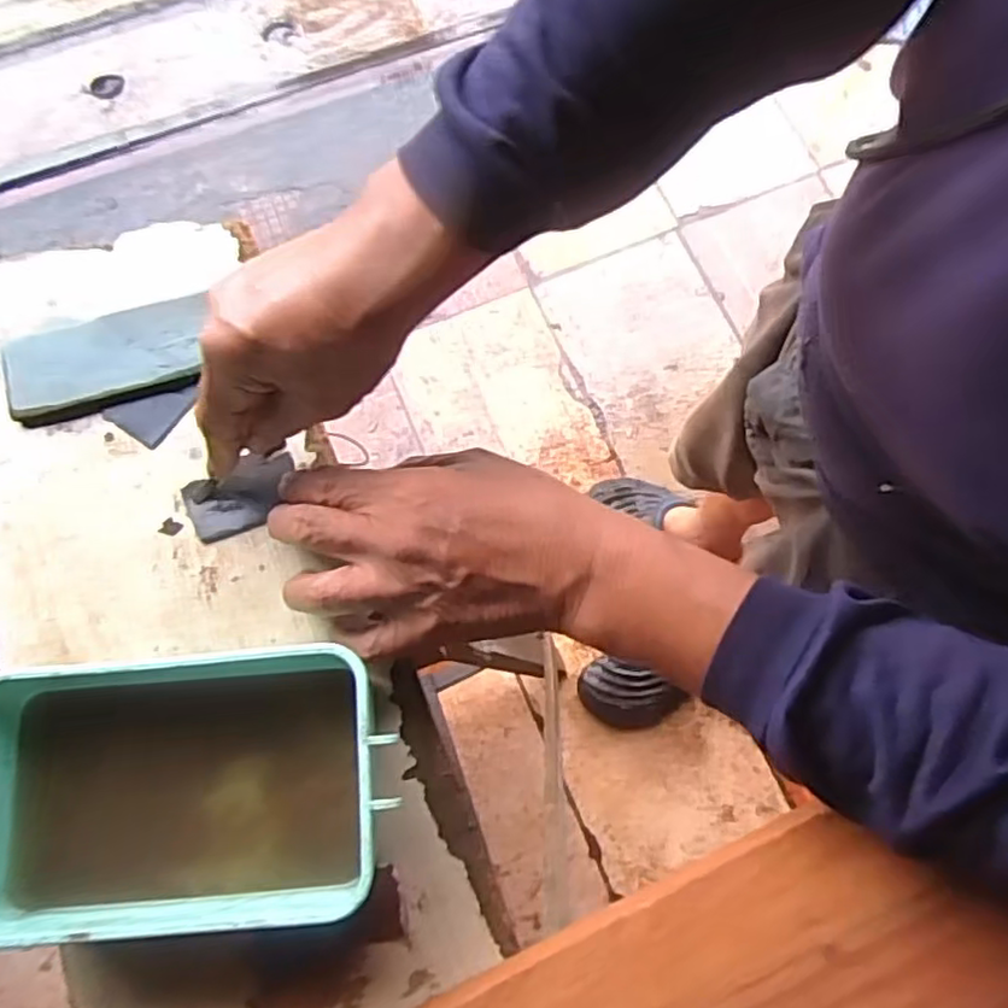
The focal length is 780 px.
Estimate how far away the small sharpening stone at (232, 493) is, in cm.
42.4
